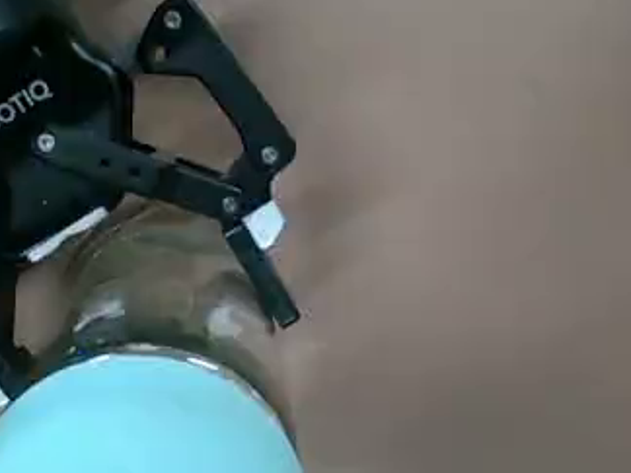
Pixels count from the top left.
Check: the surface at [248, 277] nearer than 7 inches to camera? Nope.
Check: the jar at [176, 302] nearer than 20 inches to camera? Yep.
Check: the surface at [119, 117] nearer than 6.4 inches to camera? Nope.
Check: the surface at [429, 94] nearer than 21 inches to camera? Yep.
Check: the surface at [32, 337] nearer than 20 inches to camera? Yep.
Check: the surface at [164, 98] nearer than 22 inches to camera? Yep.
